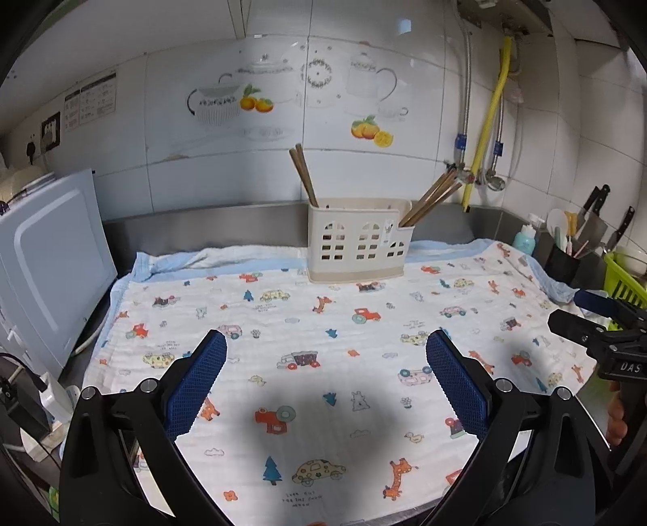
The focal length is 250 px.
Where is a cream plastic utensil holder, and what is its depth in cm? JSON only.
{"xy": [356, 240], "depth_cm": 41.9}
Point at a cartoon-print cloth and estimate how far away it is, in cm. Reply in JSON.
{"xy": [326, 418], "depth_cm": 23.2}
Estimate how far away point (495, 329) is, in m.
0.353
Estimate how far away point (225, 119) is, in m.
0.393
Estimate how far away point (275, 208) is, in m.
0.484
